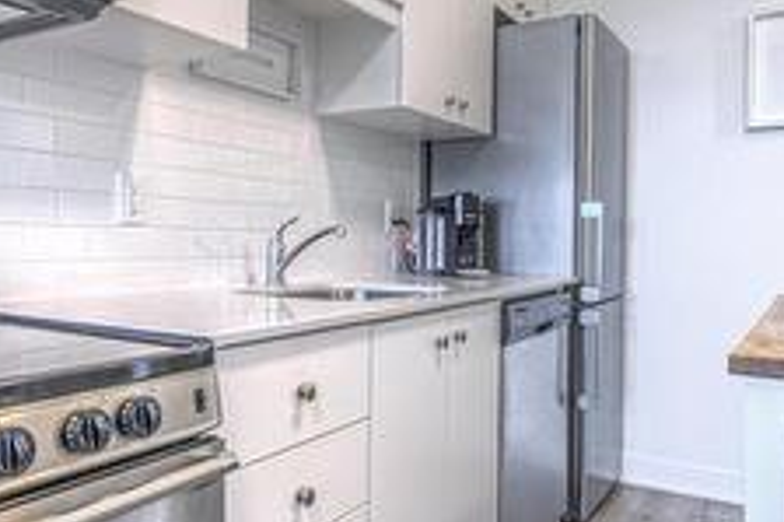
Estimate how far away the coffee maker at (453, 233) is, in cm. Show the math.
Edges: (453, 191), (453, 276)
Actual size ≈ 29.7 cm
Apparent size = 276 - 191 = 85 px
Focal length ≈ 740 px
Distance = focal length · actual size / apparent size = 740 · 29.7 / 85 = 258.6 cm
